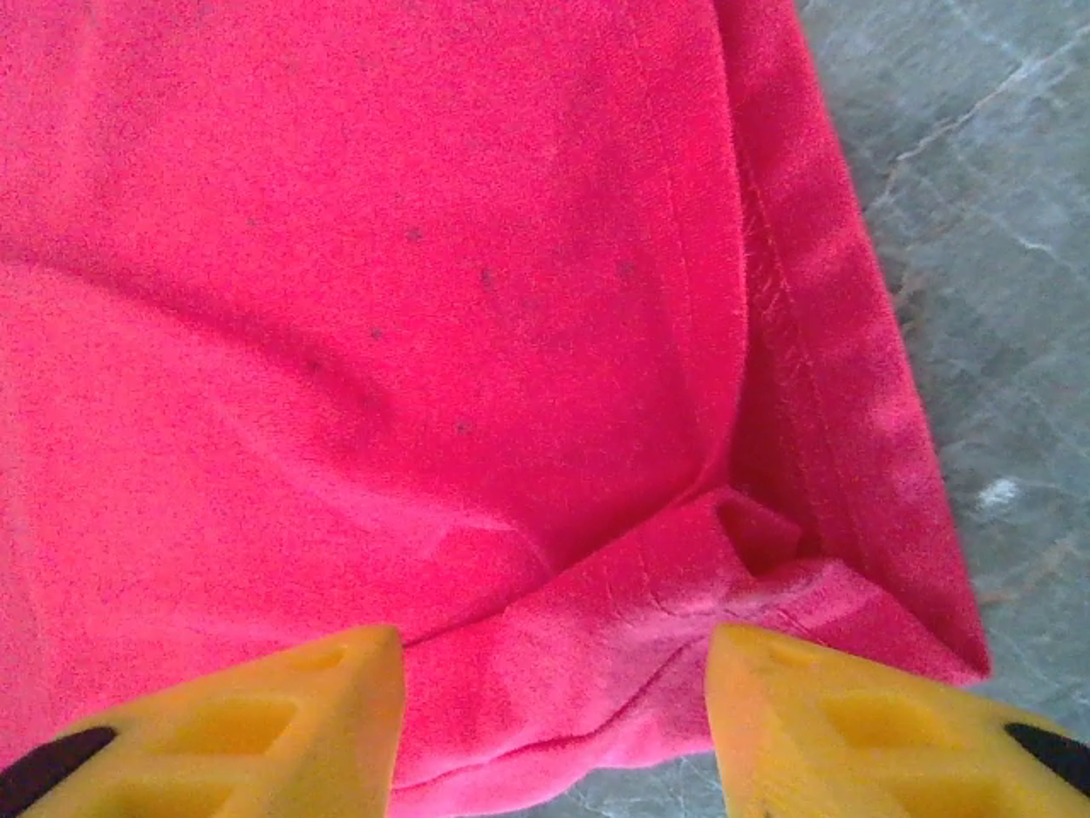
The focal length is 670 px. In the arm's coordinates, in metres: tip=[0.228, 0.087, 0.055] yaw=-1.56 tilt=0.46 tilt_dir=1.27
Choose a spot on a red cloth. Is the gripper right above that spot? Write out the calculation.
Red cloth: at (460, 322)
Going straight down, the gripper lands at: (610, 574)
Gap right in the image ≈ -0.039 m
Gap up in the image ≈ 0.036 m
Image right, in the arm's axes = (cos(yaw), sin(yaw)) = (cos(-1.56), sin(-1.56)) = (0.011, -1.000)
Image up, in the arm's axes = (-sin(yaw), cos(yaw)) = (1.000, 0.011)
Move = gap right * image right + gap up * image up = -0.039 * (0.011, -1.000) + 0.036 * (1.000, 0.011) = (0.036, 0.039) m
Target = tip + move = (0.228, 0.087) + (0.036, 0.039) = (0.264, 0.126) m
Length of the move = sqrt(0.036^2 + 0.039^2) = 0.053 m
Lined up (within 0.02 m)? 0.053 >= 0.02, so no
